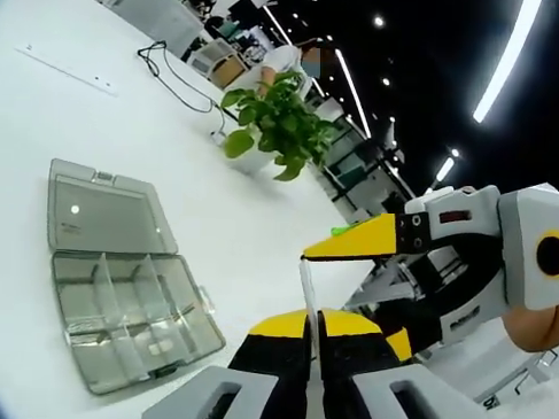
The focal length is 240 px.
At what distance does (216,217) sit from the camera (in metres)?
0.458

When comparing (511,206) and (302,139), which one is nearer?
(511,206)

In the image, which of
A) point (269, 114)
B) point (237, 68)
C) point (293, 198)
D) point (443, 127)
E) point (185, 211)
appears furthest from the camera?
point (237, 68)

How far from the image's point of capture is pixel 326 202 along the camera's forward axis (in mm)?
1626

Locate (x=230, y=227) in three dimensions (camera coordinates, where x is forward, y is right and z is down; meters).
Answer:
(0.476, -0.099, 0.036)

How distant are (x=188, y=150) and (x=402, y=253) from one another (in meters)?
0.516

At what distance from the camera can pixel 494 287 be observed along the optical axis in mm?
101

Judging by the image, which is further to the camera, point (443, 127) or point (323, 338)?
point (443, 127)

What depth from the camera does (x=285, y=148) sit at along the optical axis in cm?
65.1

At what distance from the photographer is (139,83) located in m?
0.484

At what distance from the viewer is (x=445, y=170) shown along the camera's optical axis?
12.982ft

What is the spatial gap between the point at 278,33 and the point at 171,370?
20.343 feet

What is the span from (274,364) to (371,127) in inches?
234.93

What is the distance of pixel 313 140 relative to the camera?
25.40 inches

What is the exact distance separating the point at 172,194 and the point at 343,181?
184.2 centimetres

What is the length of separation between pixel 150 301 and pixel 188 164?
1.073 feet

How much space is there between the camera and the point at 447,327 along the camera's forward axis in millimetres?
102

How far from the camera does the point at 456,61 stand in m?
2.104

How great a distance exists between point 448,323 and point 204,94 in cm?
102.2

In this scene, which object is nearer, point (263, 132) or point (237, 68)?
point (263, 132)

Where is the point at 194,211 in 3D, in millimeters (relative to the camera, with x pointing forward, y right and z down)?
(410, -151, 5)

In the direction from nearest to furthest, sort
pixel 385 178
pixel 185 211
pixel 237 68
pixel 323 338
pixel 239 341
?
pixel 323 338
pixel 239 341
pixel 185 211
pixel 237 68
pixel 385 178

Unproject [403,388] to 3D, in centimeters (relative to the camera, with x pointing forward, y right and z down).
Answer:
(4.7, 3.2, 5.1)
